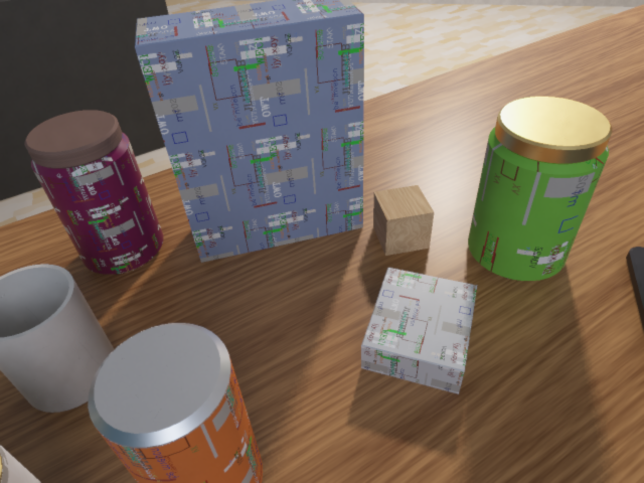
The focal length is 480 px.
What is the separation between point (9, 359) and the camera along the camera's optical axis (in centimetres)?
30.3

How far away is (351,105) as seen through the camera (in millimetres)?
390

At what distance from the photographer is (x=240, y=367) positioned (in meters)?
0.367

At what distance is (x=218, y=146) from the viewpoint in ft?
1.255

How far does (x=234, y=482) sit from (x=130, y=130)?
166.9cm

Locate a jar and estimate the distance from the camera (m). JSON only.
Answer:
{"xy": [96, 189], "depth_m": 0.384}

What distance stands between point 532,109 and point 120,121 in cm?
159.7

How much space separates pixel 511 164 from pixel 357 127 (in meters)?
0.127

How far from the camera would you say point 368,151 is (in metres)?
0.587

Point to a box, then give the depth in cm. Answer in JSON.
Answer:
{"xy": [420, 329], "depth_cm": 34.9}

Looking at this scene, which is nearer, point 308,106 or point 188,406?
point 188,406

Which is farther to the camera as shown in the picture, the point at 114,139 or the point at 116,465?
the point at 114,139

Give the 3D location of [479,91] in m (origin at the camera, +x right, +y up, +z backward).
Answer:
(0.227, 0.217, -0.692)

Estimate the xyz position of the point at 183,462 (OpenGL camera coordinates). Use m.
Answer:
(-0.063, -0.100, -0.218)

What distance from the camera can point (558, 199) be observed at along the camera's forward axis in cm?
35.1

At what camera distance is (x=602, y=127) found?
343 millimetres

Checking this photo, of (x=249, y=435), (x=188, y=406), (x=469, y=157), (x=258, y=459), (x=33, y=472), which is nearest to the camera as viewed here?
(x=188, y=406)

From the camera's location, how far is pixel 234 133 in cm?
37.9

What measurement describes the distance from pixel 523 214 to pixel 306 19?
21.7cm
